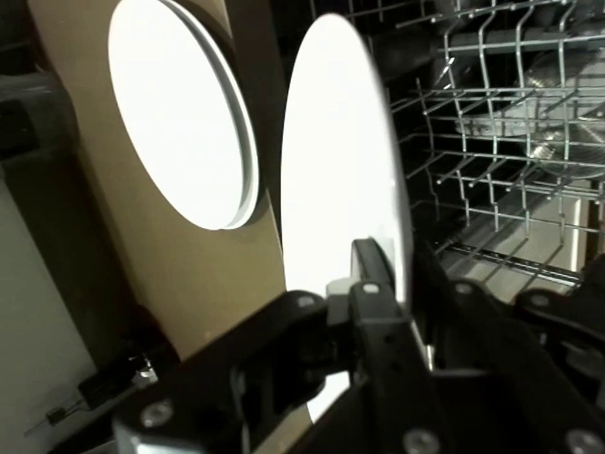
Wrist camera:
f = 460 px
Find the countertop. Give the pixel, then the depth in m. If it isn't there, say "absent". (200, 278), 0.61 metres
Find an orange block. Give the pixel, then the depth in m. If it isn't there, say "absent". absent
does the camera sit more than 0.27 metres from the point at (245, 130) Yes
